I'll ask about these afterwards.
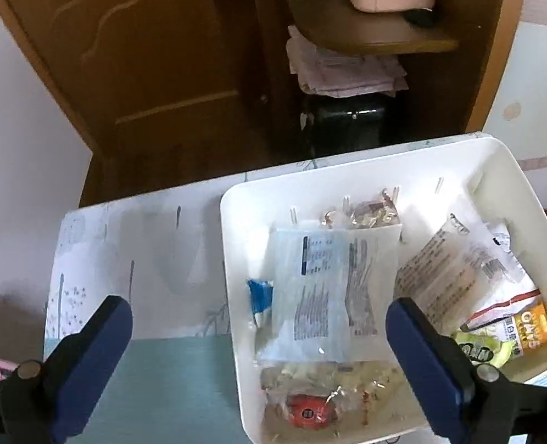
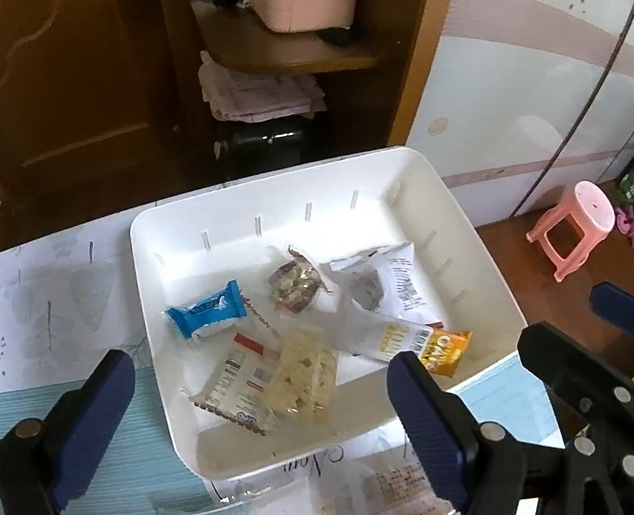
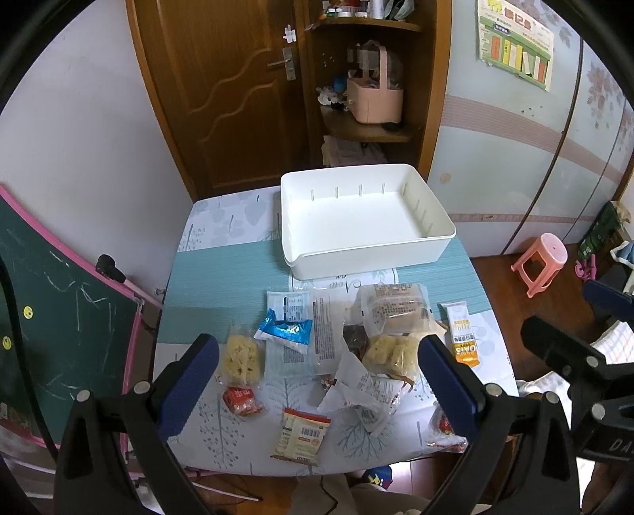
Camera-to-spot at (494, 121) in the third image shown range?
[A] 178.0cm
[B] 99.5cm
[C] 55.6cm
[C] 55.6cm
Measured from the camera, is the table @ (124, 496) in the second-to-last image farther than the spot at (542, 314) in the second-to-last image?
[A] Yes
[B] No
[B] No
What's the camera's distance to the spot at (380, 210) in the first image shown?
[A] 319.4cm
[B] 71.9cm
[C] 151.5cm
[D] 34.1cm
[D] 34.1cm
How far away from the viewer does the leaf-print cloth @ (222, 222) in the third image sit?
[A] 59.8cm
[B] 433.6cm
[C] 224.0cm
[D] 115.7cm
[A] 59.8cm
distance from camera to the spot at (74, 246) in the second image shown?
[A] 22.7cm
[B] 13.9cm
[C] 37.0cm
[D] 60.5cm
[C] 37.0cm
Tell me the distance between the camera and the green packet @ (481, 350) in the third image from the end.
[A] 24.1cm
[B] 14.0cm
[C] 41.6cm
[A] 24.1cm
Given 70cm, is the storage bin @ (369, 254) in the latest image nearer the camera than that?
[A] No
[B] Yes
[B] Yes
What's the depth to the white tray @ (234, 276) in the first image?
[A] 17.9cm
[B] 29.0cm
[B] 29.0cm
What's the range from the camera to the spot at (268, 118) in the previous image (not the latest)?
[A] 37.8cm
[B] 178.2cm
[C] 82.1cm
[C] 82.1cm
